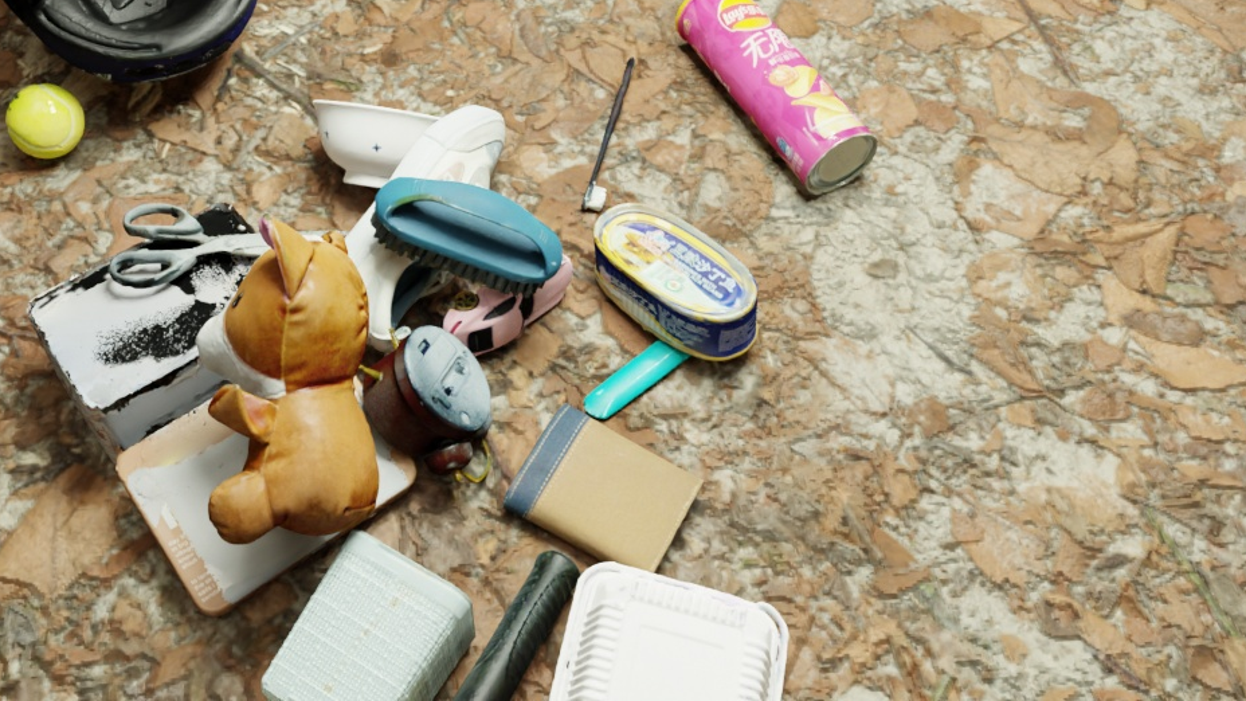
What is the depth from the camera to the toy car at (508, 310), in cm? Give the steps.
Edge pixels: (442, 327), (571, 278)
True size across the line of sight ≈ 10.6 cm
Apparent size = sqrt((571 - 442)^2 + (327 - 278)^2) = 138 px
Focal length ≈ 1230 px
Depth = focal length * true size / apparent size = 1230 * 10.6 / 138 = 94.5 cm
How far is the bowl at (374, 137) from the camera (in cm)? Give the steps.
Edge pixels: (312, 102), (436, 120)
True size across the line of sight ≈ 10.5 cm
Apparent size = sqrt((436 - 312)^2 + (120 - 102)^2) = 125 px
Depth = focal length * true size / apparent size = 1230 * 10.5 / 125 = 103.3 cm
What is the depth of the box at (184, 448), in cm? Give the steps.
Edge pixels: (126, 211), (322, 545)
True size across the line of sight ≈ 27.8 cm
Apparent size = sqrt((322 - 126)^2 + (545 - 211)^2) = 387 px
Depth = focal length * true size / apparent size = 1230 * 27.8 / 387 = 88.4 cm
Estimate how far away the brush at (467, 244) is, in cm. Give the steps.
Edge pixels: (375, 199), (561, 263)
True size across the line of sight ≈ 14.2 cm
Apparent size = sqrt((561 - 375)^2 + (263 - 199)^2) = 197 px
Depth = focal length * true size / apparent size = 1230 * 14.2 / 197 = 88.7 cm
